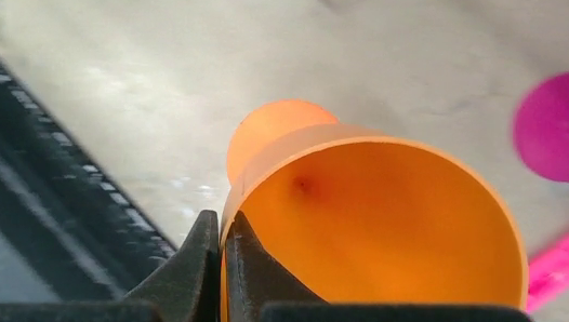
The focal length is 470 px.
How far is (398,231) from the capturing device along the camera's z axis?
6.47 inches

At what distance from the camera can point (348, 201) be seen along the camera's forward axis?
7.23 inches

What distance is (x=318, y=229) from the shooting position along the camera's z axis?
0.619ft

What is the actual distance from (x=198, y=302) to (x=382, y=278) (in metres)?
0.102

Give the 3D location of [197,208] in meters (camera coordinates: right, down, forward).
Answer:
(-0.072, 0.038, 0.375)

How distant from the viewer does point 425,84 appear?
0.346 m

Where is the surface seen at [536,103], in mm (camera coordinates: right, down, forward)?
(168, -39, 339)

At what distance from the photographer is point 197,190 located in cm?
37.3

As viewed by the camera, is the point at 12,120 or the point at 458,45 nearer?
the point at 458,45

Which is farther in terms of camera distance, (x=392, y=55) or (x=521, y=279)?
(x=392, y=55)

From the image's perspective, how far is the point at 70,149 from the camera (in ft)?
1.230

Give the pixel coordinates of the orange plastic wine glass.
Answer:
(378, 217)

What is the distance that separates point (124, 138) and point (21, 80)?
105 millimetres

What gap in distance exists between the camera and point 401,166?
0.148m

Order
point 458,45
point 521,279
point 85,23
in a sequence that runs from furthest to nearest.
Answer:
point 85,23, point 458,45, point 521,279

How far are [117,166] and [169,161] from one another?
0.046 metres

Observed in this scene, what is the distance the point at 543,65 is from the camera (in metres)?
0.337

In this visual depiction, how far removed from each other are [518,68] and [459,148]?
2.56 inches
